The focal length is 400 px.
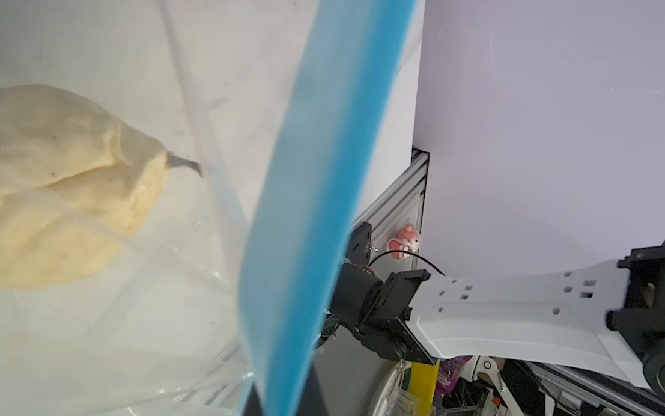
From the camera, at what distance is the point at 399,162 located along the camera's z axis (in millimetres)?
647

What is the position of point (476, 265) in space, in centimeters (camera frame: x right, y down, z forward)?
(26.8, 9.5, 82.7)

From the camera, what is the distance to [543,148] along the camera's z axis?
0.649m

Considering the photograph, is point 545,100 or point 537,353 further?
point 545,100

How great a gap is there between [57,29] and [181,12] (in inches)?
3.12

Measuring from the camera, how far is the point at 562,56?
0.571 meters

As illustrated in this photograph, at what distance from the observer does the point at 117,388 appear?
30.2cm

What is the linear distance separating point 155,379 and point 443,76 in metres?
0.569

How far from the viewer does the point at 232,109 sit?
31.1 cm

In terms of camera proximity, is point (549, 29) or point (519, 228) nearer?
point (549, 29)

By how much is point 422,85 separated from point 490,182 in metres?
0.193

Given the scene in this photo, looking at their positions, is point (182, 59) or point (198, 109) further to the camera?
point (198, 109)

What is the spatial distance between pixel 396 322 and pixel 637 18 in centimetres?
45.3

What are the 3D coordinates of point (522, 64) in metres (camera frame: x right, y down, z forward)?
(0.273, -0.199, 0.600)

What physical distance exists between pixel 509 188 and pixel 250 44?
54.6cm

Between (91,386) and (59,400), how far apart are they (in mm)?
20

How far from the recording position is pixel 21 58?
180 millimetres

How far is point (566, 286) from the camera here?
0.323 m

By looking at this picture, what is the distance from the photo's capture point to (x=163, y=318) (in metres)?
0.317

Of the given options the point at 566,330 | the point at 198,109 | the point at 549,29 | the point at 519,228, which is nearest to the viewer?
the point at 198,109

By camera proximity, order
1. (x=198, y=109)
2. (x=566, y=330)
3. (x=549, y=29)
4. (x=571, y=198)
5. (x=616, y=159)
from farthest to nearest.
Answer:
(x=571, y=198), (x=616, y=159), (x=549, y=29), (x=566, y=330), (x=198, y=109)

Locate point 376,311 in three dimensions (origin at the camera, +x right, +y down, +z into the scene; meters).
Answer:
(0.045, 0.103, 0.474)

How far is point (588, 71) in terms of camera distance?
0.566 meters
